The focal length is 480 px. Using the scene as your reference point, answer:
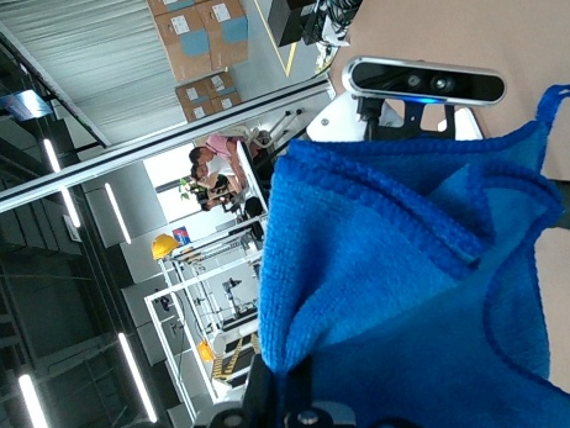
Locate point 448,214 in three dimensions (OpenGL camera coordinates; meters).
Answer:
(0.050, 0.000, -0.143)

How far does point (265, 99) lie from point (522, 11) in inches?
40.49

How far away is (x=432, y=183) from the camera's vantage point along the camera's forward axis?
15.6cm

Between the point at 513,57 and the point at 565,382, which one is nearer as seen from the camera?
the point at 513,57

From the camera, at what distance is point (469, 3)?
66.8 cm

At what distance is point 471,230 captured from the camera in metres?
0.140

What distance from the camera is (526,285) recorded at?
157mm

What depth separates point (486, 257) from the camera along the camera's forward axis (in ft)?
0.504

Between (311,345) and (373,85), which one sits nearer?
(311,345)

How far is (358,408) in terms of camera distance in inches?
5.97

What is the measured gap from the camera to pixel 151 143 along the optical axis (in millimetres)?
1494

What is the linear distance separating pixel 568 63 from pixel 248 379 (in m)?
0.576

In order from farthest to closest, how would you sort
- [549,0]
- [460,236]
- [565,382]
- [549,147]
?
[565,382] > [549,147] > [549,0] > [460,236]

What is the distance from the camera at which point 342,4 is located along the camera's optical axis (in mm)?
1017

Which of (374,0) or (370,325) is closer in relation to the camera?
(370,325)

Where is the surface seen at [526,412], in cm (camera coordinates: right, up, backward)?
(8.0, -6.6, -15.4)

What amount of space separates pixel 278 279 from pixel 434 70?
20.6cm

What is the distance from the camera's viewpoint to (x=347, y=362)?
6.00 inches

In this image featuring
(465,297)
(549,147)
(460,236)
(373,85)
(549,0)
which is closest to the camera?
(460,236)

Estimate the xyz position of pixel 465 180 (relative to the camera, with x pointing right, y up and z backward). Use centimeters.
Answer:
(5.4, 1.0, -14.0)

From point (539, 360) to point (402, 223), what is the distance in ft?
0.254

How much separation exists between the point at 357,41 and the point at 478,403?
104.7 centimetres
